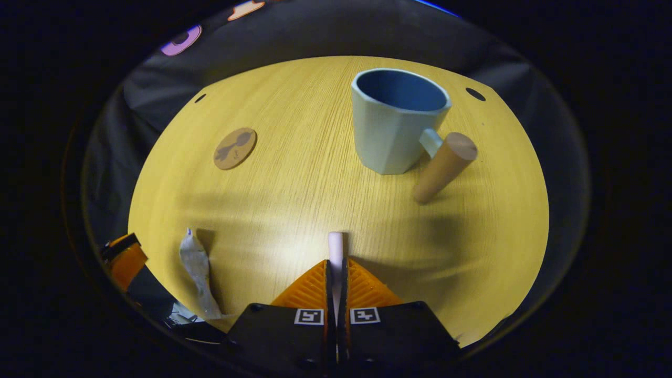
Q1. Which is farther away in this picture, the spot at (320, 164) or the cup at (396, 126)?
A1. spot at (320, 164)

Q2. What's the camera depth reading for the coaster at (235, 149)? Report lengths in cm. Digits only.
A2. 21.2

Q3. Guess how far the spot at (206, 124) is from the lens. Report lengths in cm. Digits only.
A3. 26.0

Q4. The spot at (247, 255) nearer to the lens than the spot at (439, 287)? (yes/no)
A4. No

